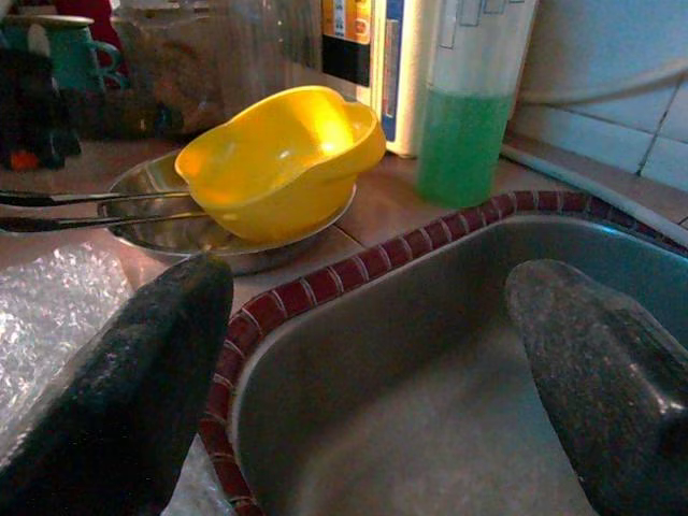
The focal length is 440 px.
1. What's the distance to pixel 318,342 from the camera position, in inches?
10.4
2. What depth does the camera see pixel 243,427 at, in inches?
8.0
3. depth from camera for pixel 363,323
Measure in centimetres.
28.6
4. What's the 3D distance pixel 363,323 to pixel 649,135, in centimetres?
29.9
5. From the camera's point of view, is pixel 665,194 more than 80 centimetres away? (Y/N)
N
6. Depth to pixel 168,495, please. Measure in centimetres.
6.8
